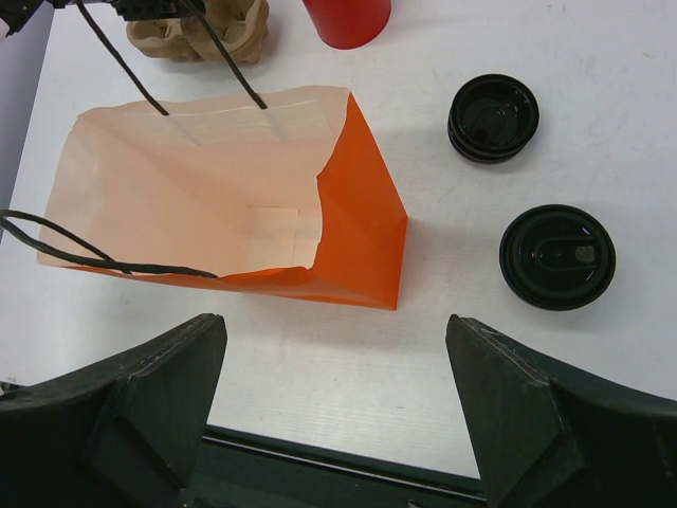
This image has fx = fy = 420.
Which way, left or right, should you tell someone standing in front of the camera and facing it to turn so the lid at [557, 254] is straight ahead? Left.
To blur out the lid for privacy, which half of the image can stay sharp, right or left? Left.
